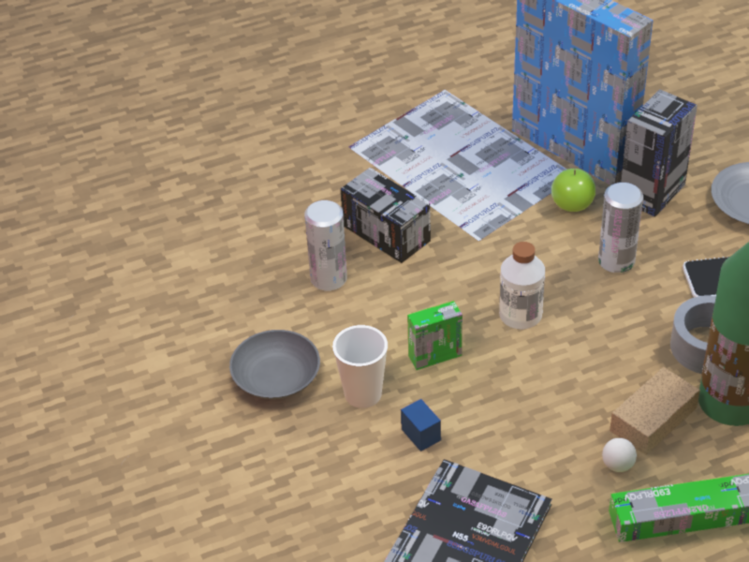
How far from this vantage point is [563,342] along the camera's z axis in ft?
6.799

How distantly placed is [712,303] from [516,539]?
0.461m

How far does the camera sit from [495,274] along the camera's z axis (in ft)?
7.116

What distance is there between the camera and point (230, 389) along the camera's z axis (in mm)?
2033

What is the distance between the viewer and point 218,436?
1.976 metres

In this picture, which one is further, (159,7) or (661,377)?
(159,7)

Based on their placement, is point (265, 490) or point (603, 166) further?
point (603, 166)

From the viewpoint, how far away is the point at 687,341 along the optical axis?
6.565 feet

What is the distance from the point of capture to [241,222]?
7.435 feet

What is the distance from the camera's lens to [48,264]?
2.216 m

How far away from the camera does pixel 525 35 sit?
2247mm

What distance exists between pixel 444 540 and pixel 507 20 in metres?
1.101

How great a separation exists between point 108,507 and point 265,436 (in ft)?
0.728

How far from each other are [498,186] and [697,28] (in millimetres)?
535

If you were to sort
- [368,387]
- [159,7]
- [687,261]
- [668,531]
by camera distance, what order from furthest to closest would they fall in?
1. [159,7]
2. [687,261]
3. [368,387]
4. [668,531]

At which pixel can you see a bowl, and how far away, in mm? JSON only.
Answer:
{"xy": [274, 363], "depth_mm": 2057}

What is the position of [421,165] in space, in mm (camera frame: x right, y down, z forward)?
(74, -180, 2344)

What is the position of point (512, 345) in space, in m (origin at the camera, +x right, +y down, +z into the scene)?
(0.190, 0.088, 2.072)
